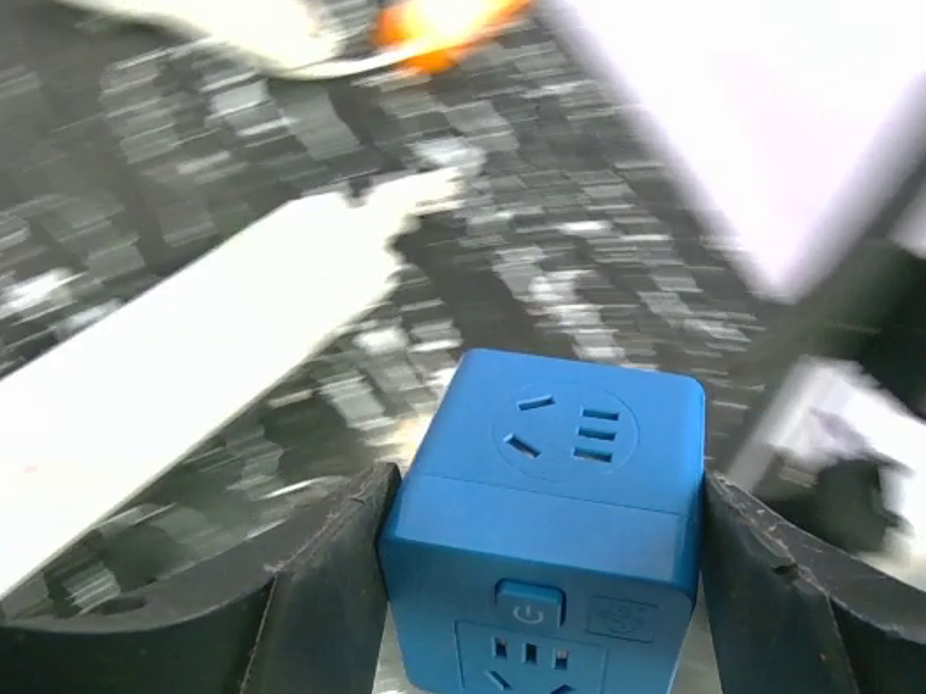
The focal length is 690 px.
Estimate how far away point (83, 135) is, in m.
0.423
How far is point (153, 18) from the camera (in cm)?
46.5
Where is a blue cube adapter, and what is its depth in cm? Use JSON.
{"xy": [548, 530], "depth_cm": 12.1}
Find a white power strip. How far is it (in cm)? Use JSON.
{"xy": [188, 372], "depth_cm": 39.3}
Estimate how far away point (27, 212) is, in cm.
39.1
